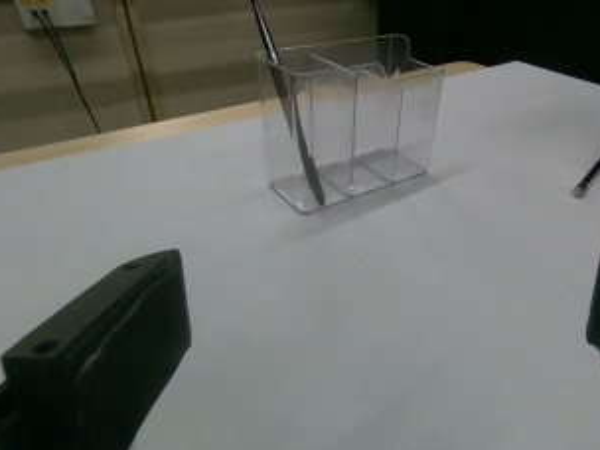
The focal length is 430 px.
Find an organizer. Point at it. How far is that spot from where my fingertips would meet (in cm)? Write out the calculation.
Where the fingertips would meet: at (382, 265), depth ≈ 11.4 cm
Organizer: at (350, 93), depth ≈ 27.7 cm
Forward = object depth - fingertip depth = 27.7 - 11.4 = 16.3 cm
Right of the fingertips ≈ -0.7 cm
Down from the fingertips ≈ -10.0 cm
Total distance = √(forward² + right² + down²) = √(16.3² + (-0.7)² + (-10.0)²) = 19.1 cm
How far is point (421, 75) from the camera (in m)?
0.306
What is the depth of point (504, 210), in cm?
32.4
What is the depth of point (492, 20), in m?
1.278
